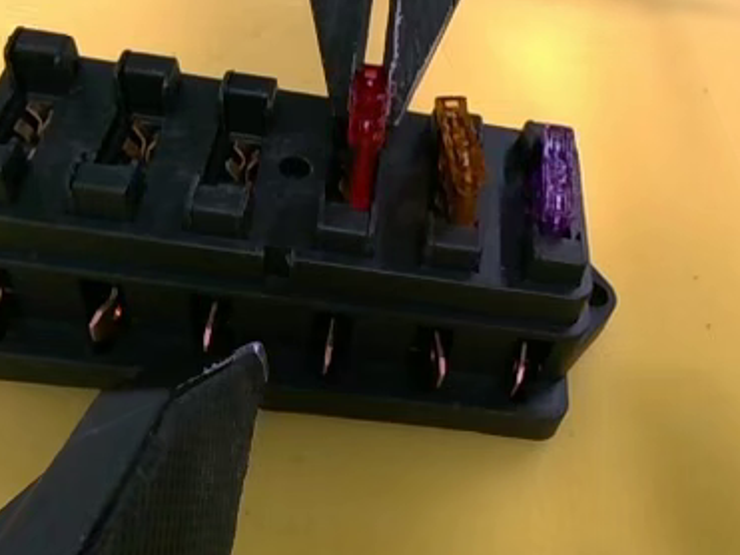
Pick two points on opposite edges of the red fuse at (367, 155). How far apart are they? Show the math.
Real span ≈ 2.0 cm
Endpoints: (367, 66), (367, 210)
Apparent span = 210 − 66 = 144 px
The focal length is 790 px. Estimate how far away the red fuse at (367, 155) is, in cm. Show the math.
Depth = focal length × real span / apparent span = 790 × 2.0 / 144 = 11.0 cm
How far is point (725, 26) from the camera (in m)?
0.217
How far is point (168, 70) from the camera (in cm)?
11.5
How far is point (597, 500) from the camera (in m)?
0.117
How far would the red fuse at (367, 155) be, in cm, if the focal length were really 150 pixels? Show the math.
Depth = focal length × real span / apparent span = 150 × 2.0 / 144 = 2.1 cm
